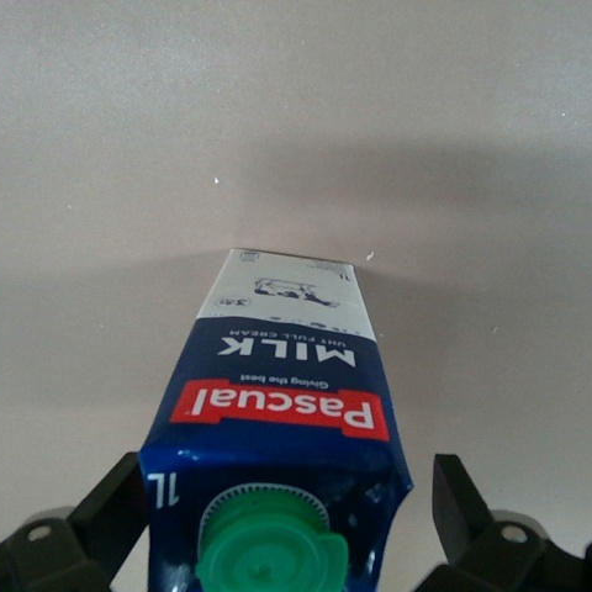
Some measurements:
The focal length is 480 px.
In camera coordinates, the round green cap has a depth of eleven centimetres.
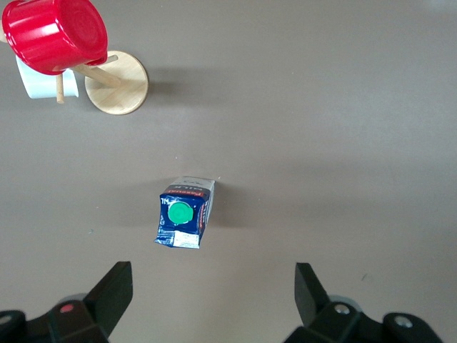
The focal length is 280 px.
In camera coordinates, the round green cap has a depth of forty centimetres.
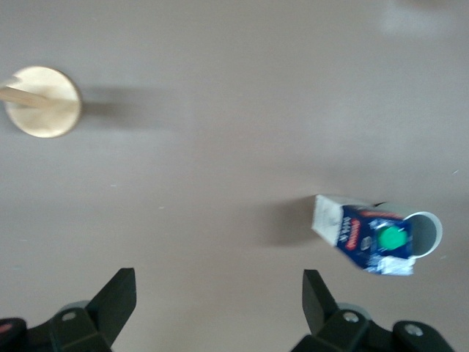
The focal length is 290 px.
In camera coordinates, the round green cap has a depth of thirty-eight centimetres.
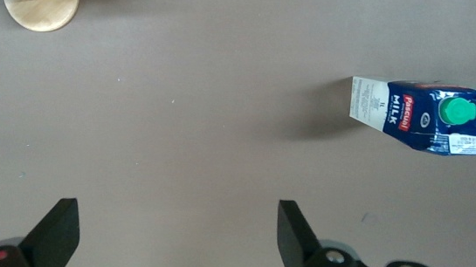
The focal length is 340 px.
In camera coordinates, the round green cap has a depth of thirty-eight centimetres.
